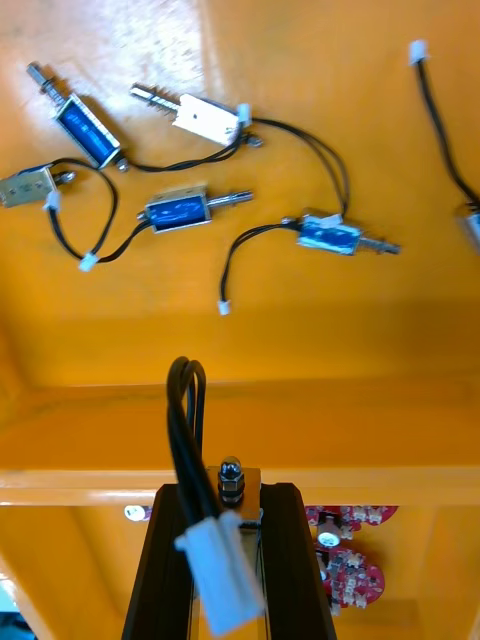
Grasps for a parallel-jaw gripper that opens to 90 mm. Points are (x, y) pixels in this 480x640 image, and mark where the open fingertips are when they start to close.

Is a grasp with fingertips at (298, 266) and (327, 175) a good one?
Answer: Yes

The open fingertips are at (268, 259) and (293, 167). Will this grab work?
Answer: No

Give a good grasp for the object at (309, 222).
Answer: [[300, 261], [327, 182]]

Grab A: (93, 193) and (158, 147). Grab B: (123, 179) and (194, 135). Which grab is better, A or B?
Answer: A

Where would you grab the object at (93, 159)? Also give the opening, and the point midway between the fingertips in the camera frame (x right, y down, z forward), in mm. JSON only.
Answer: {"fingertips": [[22, 119], [176, 156]], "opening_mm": 75, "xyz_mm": [-63, -82, 187]}

